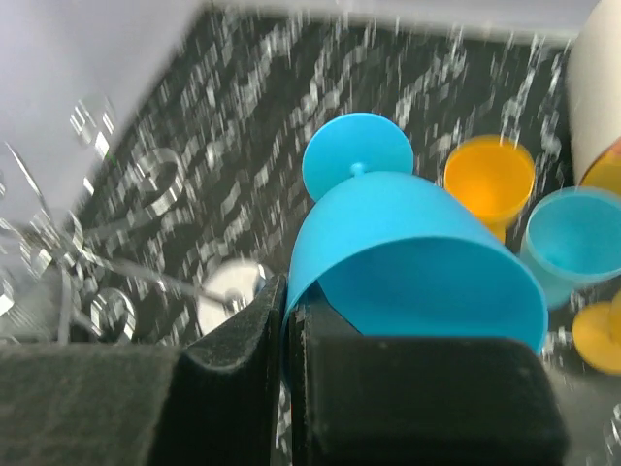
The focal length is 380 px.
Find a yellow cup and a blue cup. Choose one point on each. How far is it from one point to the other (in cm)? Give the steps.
Yellow cup: at (490, 169), depth ≈ 39.8 cm
Blue cup: at (570, 249), depth ≈ 36.5 cm
Offset across the image ≈ 10.4 cm
Depth offset = 39.8 - 36.5 = 3.3 cm
Distance = √(offset across the image² + depth offset²) = √(10.4² + 3.3²) = 10.9 cm
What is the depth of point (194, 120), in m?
0.756
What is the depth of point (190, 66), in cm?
81.8
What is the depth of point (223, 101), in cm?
74.9
